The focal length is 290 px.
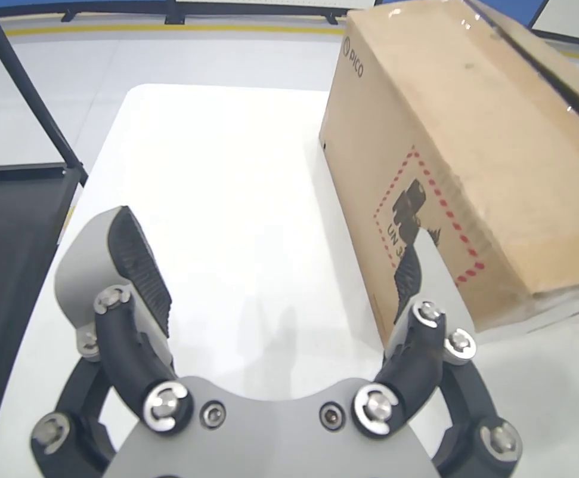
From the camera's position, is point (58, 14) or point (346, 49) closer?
point (346, 49)

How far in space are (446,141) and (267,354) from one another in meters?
0.21

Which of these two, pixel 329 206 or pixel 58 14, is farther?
pixel 58 14

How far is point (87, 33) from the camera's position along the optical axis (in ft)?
5.29

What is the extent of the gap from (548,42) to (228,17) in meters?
2.89

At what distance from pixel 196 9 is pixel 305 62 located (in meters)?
0.91

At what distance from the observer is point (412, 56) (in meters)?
0.23

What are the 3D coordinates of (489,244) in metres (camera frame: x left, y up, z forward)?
(-0.099, -0.003, 0.145)

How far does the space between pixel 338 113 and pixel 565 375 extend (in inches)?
14.06

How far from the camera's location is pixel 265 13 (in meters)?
1.92

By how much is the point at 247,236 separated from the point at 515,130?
0.24m

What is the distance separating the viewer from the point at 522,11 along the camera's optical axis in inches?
85.06

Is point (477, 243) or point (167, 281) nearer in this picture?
point (477, 243)

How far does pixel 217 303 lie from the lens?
27.2 centimetres

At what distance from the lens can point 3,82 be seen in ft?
4.19

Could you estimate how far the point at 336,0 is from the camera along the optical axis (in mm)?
1922

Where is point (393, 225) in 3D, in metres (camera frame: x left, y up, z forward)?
(-0.083, 0.011, 0.232)

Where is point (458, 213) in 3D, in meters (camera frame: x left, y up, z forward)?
(-0.094, 0.014, 0.163)

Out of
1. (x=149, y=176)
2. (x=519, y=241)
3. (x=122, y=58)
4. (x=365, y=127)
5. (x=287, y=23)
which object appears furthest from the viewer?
(x=287, y=23)

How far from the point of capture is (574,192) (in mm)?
156

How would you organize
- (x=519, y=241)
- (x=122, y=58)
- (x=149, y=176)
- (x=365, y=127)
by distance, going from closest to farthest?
1. (x=519, y=241)
2. (x=365, y=127)
3. (x=149, y=176)
4. (x=122, y=58)

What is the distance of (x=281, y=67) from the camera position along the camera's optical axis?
64.73 inches

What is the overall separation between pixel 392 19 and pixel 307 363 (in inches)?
13.11
